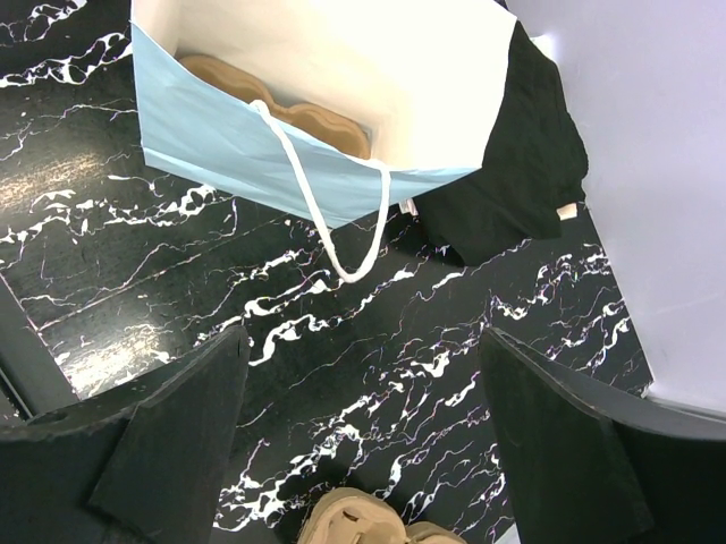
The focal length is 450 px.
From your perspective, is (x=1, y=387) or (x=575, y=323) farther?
(x=575, y=323)

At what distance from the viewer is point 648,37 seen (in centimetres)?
51.5

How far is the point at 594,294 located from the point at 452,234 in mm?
321

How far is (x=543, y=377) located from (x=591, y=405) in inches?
0.61

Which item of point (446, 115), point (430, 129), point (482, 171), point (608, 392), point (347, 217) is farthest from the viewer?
point (482, 171)

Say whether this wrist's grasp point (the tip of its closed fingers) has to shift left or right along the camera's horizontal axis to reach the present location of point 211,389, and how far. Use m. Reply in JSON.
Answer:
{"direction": "left", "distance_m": 0.038}

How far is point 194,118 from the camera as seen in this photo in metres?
0.264

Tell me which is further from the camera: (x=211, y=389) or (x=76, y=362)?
(x=76, y=362)

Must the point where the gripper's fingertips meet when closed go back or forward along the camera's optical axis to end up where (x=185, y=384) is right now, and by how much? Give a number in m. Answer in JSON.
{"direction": "back", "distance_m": 0.054}

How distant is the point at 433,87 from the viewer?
1.197ft

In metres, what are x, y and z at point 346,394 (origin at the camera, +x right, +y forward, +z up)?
(-0.024, 0.517, -0.138)

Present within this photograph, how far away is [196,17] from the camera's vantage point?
37.0 centimetres

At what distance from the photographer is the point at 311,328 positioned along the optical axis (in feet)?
1.649

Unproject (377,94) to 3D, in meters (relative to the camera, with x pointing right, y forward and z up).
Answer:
(0.009, 0.427, 0.176)

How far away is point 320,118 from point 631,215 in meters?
0.472

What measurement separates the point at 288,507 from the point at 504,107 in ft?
1.753

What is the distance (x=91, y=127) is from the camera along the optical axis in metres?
0.421

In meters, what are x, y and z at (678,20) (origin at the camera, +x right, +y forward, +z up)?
(0.343, 0.485, 0.282)

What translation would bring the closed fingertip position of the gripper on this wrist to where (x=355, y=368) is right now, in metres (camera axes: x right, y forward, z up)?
(-0.012, 0.374, -0.089)

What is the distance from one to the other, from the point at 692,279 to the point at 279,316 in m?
0.563

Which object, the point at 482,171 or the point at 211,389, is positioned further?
the point at 482,171

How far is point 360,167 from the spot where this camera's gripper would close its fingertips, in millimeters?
135

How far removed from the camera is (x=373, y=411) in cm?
53.0

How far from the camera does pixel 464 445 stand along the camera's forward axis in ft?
1.907

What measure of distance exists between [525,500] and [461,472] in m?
0.521

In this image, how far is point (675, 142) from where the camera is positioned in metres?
0.546

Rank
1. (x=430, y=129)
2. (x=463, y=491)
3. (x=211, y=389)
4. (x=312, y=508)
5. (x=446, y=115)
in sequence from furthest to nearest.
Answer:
(x=463, y=491)
(x=312, y=508)
(x=430, y=129)
(x=446, y=115)
(x=211, y=389)
